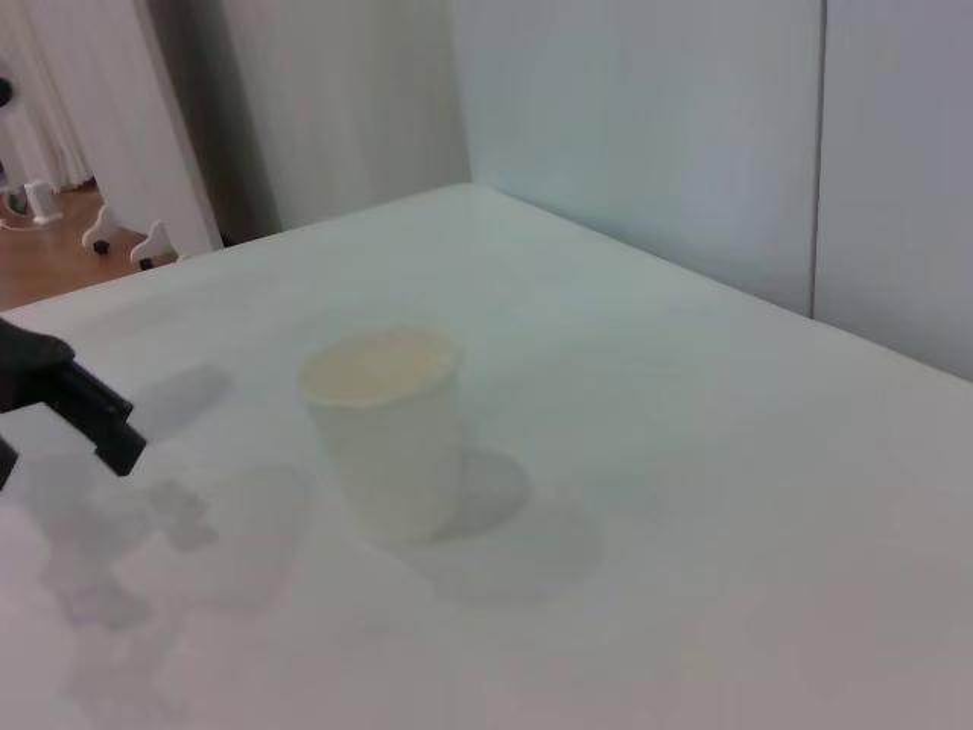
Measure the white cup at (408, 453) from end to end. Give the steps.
Physical size ≈ 9.8 cm
Endpoints: (368, 334), (435, 534)
Size in pixels = √((435 − 368)² + (534 − 334)²) = 211 px
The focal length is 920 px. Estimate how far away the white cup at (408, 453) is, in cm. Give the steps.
Distance = focal length × physical size ÷ size in pixels = 920 × 9.8 ÷ 211 = 42.7 cm
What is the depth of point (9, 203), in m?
2.948
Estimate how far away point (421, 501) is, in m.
0.410
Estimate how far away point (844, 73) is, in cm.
49.1
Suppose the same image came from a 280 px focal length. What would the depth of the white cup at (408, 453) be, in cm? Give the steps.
Distance = focal length × physical size ÷ size in pixels = 280 × 9.8 ÷ 211 = 13.0 cm
